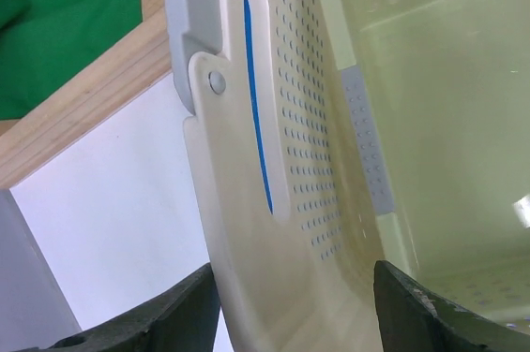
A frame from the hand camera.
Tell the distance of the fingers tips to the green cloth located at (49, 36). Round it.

35 cm.

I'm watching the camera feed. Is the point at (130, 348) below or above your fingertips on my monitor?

Below.

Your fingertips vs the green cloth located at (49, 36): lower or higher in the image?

Lower.

